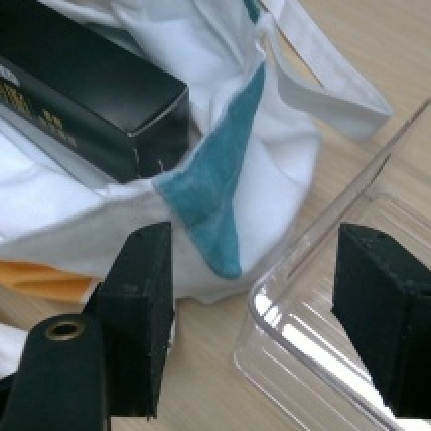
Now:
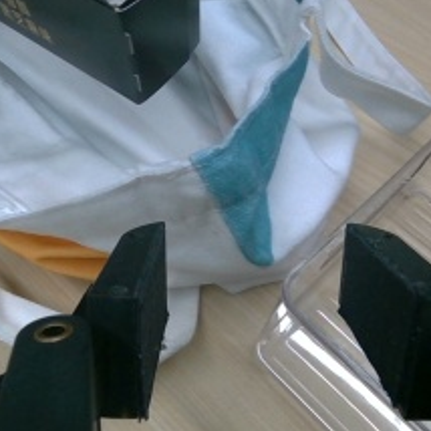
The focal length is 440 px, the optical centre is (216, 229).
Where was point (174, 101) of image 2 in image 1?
hidden
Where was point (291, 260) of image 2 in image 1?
[258, 271]
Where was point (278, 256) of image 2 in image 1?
[246, 268]
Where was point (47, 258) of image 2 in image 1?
[24, 283]
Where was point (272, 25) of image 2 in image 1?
[232, 42]
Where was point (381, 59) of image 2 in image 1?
[340, 67]
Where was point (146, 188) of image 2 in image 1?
[113, 213]
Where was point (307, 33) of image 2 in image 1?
[261, 53]
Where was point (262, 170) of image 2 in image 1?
[224, 188]
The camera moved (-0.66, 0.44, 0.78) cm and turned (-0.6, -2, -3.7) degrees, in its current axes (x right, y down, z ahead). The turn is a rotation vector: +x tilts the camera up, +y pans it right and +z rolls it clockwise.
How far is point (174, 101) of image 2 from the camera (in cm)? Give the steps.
Same point in image 1: hidden, so can't triangulate
Depth: about 28.8 cm
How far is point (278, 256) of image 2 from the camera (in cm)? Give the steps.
Same point in image 1: (246, 268)
Lens distortion: small
Corrected for the turn = (246, 268) rotated by (0.6, 2, 3.7) degrees = (259, 266)
Parallax in x = 259 - 278 = -19 px
Pixels from centre = 259 - 216 = 43 px
Depth = (focal length * move right - pixels from centre * move ahead) / parallax = (440 * (-0.66) - 43 * 0.78) / (-19) = (-290.4 - 33.54) / (-19) = -323.94 / (-19) = 17.0 cm
